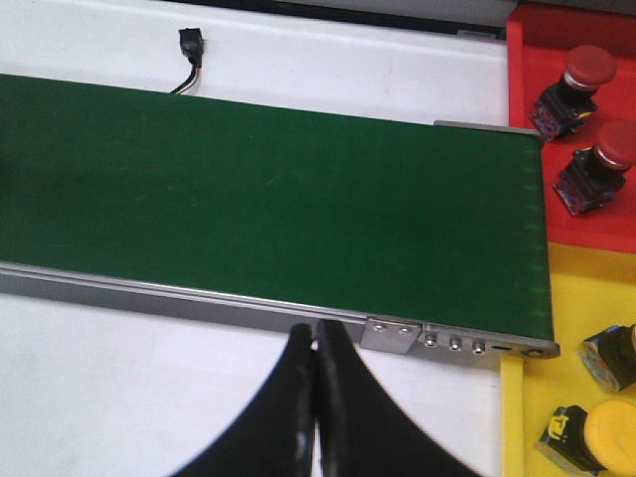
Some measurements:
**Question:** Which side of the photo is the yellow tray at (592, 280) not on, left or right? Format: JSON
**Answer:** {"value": "left"}

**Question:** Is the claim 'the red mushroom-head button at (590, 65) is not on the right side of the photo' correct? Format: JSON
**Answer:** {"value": "no"}

